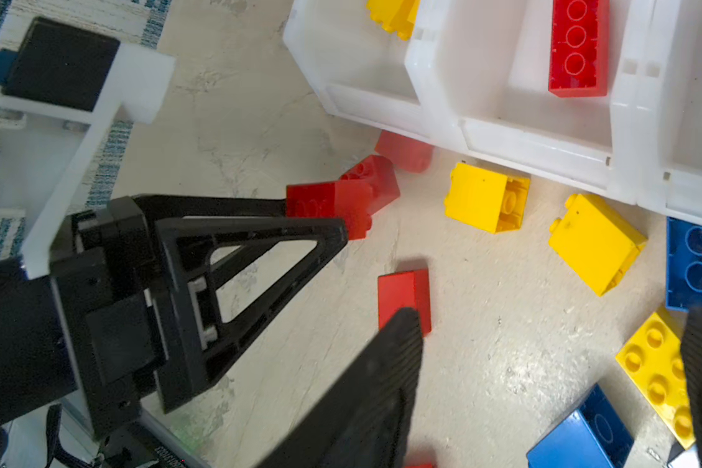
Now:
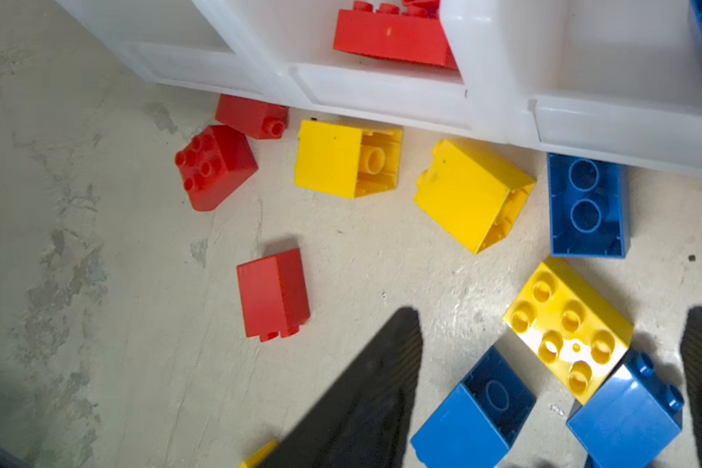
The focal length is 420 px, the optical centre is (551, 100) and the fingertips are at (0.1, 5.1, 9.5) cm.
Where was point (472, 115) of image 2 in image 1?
[610, 178]
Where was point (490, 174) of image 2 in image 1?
[618, 229]
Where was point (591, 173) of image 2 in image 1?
out of view
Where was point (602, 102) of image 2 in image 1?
out of view
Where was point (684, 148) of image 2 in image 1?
out of view
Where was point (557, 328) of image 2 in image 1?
[665, 373]
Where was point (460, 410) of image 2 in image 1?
[575, 436]
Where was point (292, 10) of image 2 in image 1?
[466, 77]
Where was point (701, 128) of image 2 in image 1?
out of view
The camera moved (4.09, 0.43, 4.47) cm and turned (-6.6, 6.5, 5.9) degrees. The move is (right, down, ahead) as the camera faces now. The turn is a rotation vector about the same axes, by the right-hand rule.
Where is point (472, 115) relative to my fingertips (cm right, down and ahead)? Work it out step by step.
Match in image 1: (610, 178)
Lens distortion: small
Corrected for the turn = (610, 178) rotated by (6.6, -6.5, -5.9) degrees = (567, 124)
Disparity in x = 567 - 472 = 95 px
Pixels from centre = 567 - 551 = 16 px
Depth = (focal length * move right - pixels from centre * move ahead) / disparity = (420 * 4.09 - 16 * 4.47) / 95 = (1717.8 - 71.52) / 95 = 1646.28 / 95 = 17.3 cm
Right of the camera = (x - centre x) * depth / focal length = (472 - 551) * 17.3 / 420 = -3.3 cm
Down from the camera = (y - centre y) * depth / focal length = (115 - 100) * 17.3 / 420 = 0.6 cm
From the fingertips = (right, down, depth) - fingertips = (-3.3, 0.6, 17.3) - (0.1, 5.1, 9.5) = (-3.4, -4.5, 7.8) cm
Would the fingertips close on that exact spot? no
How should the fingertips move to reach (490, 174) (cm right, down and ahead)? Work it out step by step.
Match in image 1: (618, 229)
Lens distortion: small
Corrected for the turn = (618, 229) rotated by (6.6, -6.5, -5.9) degrees = (579, 172)
Disparity in x = 579 - 490 = 89 px
Pixels from centre = 579 - 551 = 28 px
Depth = (focal length * move right - pixels from centre * move ahead) / disparity = (420 * 4.09 - 28 * 4.47) / 89 = (1717.8 - 125.16) / 89 = 1592.64 / 89 = 17.9 cm
Right of the camera: about -2.6 cm
Down from the camera: about 3.0 cm
From the fingertips = (right, down, depth) - fingertips = (-2.6, 3.0, 17.9) - (0.1, 5.1, 9.5) = (-2.7, -2.1, 8.4) cm
Would the fingertips close on that exact spot? no
